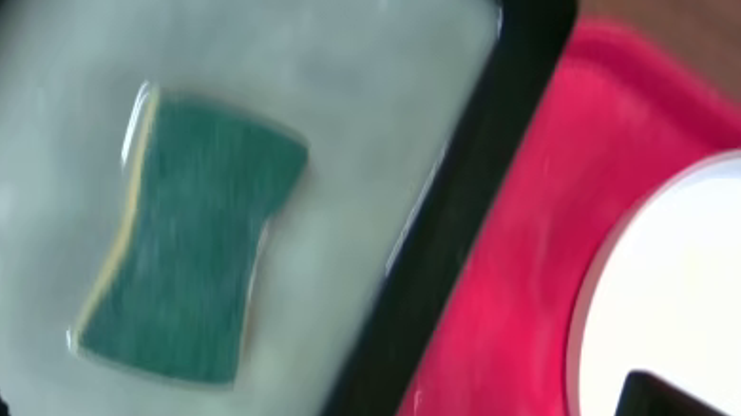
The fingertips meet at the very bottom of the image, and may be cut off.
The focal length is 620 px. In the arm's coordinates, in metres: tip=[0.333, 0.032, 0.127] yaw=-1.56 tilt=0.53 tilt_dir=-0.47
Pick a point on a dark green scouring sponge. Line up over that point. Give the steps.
Dark green scouring sponge: pixel (221, 164)
Where the gripper would land: (221, 291)
Error right in the picture: about -0.001 m
Error up in the picture: about 0.042 m
Picture right, in the arm's axes = (cos(yaw), sin(yaw)) = (cos(-1.56), sin(-1.56)) = (0.011, -1.000)
Picture up, in the arm's axes = (-sin(yaw), cos(yaw)) = (1.000, 0.011)
Move = error right * picture right + error up * picture up = -0.001 * (0.011, -1.000) + 0.042 * (1.000, 0.011) = (0.042, 0.001) m
Target = tip + move = (0.333, 0.032) + (0.042, 0.001) = (0.375, 0.033) m
Length of the move = sqrt(0.042^2 + 0.001^2) = 0.042 m
Lined up before the move (within 0.02 m)? 0.042 >= 0.02, so no
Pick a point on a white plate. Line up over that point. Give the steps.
White plate: pixel (740, 297)
Where the gripper would land: (221, 291)
Error right in the picture: about 0.253 m
Error up in the picture: about -0.016 m
Picture right, in the arm's axes = (cos(yaw), sin(yaw)) = (cos(-1.56), sin(-1.56)) = (0.011, -1.000)
Picture up, in the arm's axes = (-sin(yaw), cos(yaw)) = (1.000, 0.011)
Move = error right * picture right + error up * picture up = 0.253 * (0.011, -1.000) + (-0.016) * (1.000, 0.011) = (-0.013, -0.253) m
Target = tip + move = (0.333, 0.032) + (-0.013, -0.253) = (0.320, -0.221) m
Length of the move = sqrt((-0.013)^2 + (-0.253)^2) = 0.253 m
Lined up before the move (within 0.02 m)? 0.253 >= 0.02, so no
